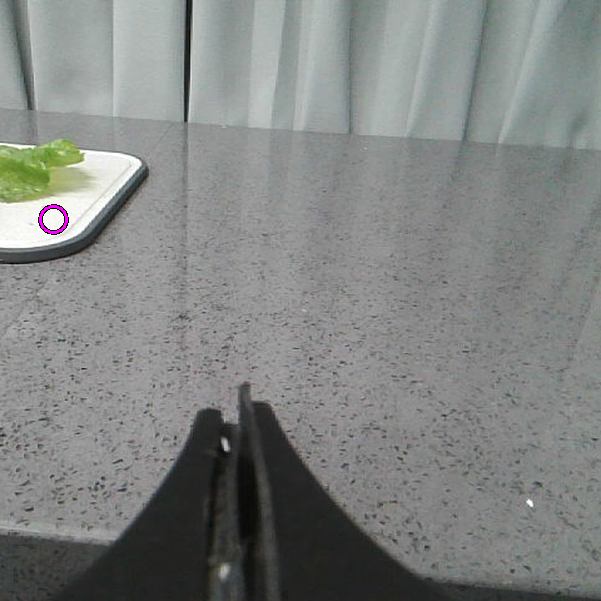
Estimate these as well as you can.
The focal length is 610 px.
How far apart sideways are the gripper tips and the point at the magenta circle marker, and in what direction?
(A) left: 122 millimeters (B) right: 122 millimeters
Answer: A
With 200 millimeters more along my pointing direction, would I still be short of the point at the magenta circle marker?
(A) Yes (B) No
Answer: A
